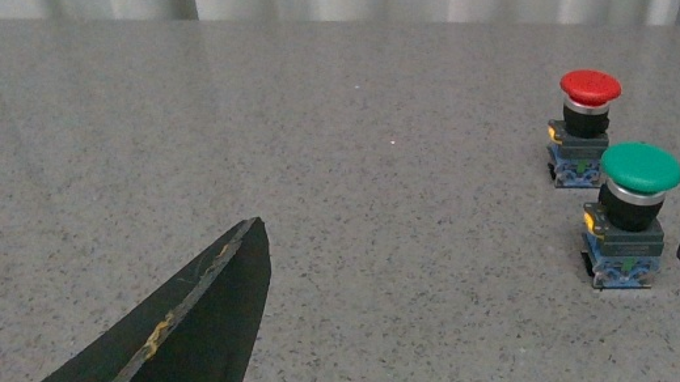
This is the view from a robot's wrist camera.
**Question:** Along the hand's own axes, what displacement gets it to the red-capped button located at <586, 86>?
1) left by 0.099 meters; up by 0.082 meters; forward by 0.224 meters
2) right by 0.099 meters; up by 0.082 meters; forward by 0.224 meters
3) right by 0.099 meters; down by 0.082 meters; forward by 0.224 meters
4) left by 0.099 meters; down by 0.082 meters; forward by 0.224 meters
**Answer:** 3) right by 0.099 meters; down by 0.082 meters; forward by 0.224 meters

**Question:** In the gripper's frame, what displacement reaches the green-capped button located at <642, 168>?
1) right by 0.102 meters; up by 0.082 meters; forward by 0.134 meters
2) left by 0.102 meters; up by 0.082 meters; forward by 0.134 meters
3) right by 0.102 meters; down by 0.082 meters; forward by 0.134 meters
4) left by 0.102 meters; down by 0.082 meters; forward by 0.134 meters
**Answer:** 3) right by 0.102 meters; down by 0.082 meters; forward by 0.134 meters

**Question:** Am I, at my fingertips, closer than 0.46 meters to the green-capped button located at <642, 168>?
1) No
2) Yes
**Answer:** 2) Yes

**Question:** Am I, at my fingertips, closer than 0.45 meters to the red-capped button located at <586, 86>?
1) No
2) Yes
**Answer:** 2) Yes

